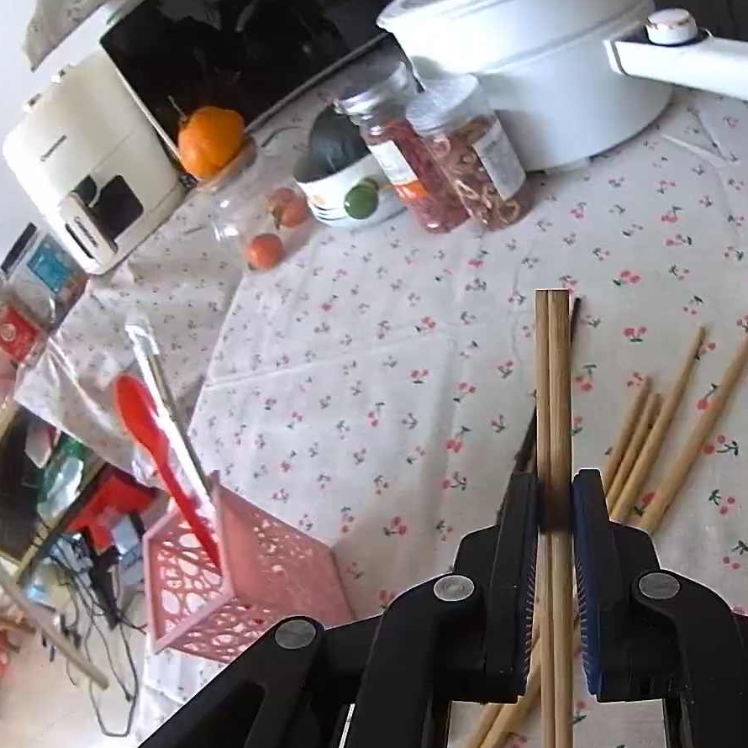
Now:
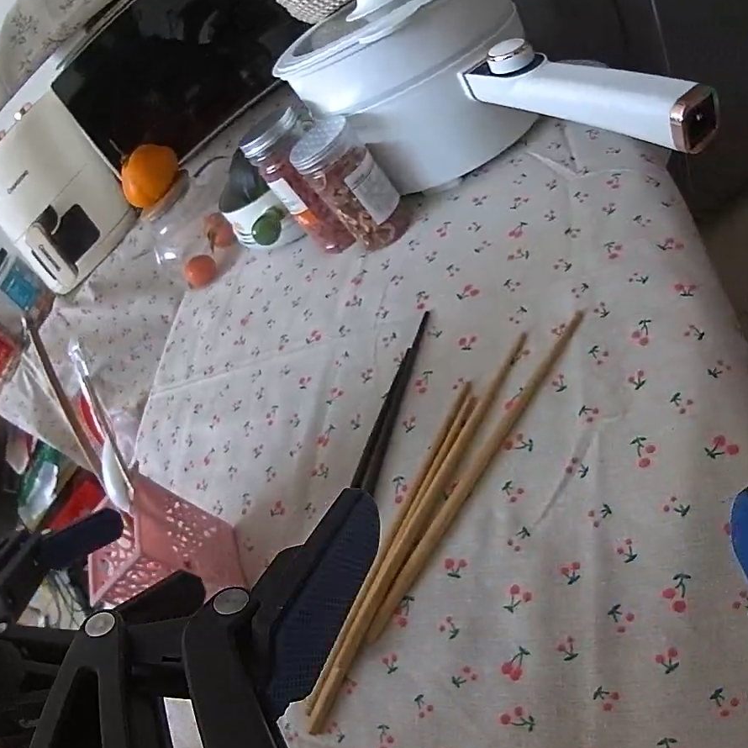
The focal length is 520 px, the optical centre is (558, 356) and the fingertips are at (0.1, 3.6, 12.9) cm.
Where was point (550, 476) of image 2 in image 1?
out of view
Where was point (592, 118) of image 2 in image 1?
out of view
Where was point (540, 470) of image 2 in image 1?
out of view
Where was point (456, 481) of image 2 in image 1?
[651, 492]
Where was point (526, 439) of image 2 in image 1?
[729, 442]
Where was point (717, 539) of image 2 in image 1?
out of view
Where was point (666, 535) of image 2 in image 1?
out of view
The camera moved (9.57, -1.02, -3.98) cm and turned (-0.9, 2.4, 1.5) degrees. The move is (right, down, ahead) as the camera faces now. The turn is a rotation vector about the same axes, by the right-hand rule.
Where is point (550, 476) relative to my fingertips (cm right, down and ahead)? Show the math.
In image 1: out of view, so can't triangulate
Estimated depth ≈ 27.6 cm
Right of the camera = (x − centre x) × depth ÷ focal length = (550 − 558) × 27.6 ÷ 520 = -0.4 cm
Down from the camera = (y − centre y) × depth ÷ focal length = (476 − 356) × 27.6 ÷ 520 = 6.4 cm
From the fingertips = (right, down, depth) − fingertips = (-0.4, 6.4, 27.6) − (0.1, 3.6, 12.9) = (-0.5, 2.8, 14.7) cm
Between the fingers? no
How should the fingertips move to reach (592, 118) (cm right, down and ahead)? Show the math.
In image 1: out of view, so can't triangulate
Estimated depth ≈ 30.6 cm
Right of the camera ≈ 2.1 cm
Down from the camera ≈ -15.1 cm
From the fingertips = (right, down, depth) − fingertips = (2.1, -15.1, 30.6) − (0.1, 3.6, 12.9) = (2.0, -18.7, 17.7) cm
Between the fingers? no
